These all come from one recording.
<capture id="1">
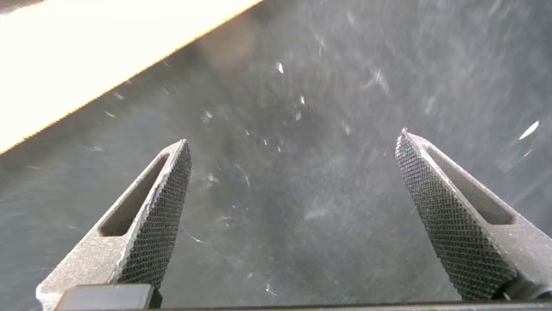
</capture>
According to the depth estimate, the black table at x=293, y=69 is 263 mm from the camera.
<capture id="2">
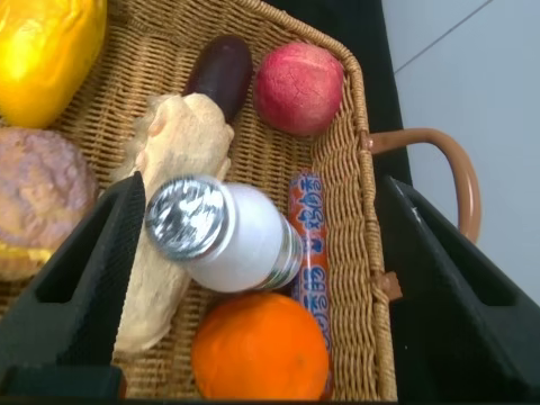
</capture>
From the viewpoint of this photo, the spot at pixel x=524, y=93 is 350 mm away.
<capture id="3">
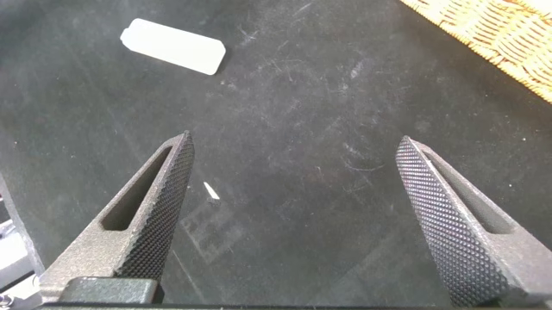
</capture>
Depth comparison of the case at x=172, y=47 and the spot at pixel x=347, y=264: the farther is the case at x=172, y=47.
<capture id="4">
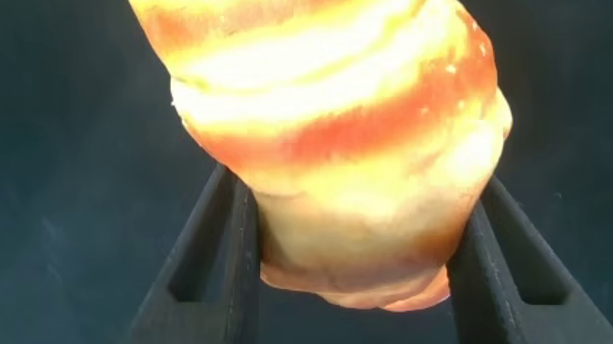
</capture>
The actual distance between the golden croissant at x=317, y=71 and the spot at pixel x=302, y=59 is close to 3 mm.
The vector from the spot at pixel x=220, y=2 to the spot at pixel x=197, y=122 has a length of 24 mm.
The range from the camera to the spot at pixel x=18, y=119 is 161 mm.
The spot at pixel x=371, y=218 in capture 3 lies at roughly 238 mm from the camera.
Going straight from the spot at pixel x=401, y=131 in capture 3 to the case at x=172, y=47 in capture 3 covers 263 mm.
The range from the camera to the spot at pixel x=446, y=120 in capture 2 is 416 mm.
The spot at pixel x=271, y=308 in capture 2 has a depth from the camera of 195 mm.
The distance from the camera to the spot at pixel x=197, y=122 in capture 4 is 91 mm.
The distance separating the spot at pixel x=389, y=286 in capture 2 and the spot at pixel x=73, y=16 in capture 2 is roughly 257 mm.
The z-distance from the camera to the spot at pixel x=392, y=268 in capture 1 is 239 mm.
